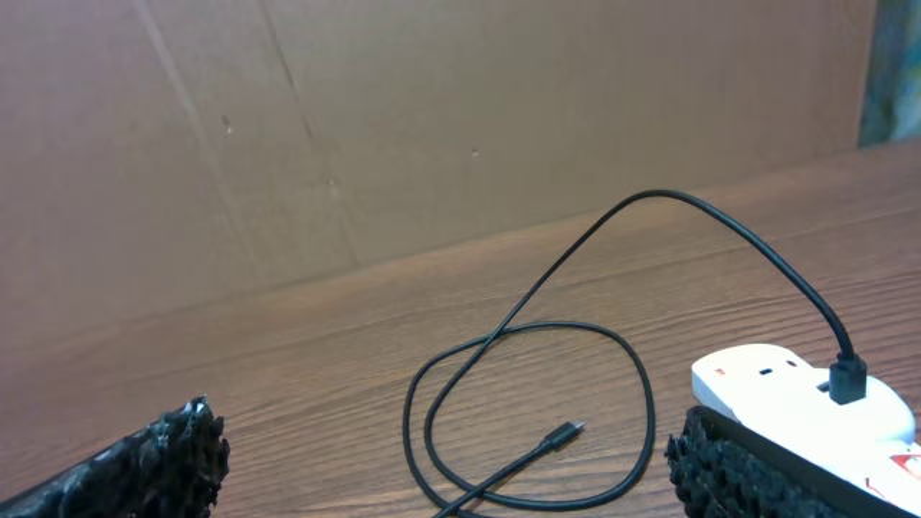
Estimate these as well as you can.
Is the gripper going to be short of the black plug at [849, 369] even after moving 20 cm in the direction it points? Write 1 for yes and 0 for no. 0
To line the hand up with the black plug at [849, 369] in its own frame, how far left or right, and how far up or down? Shift 17.5 cm right and 6.0 cm down.
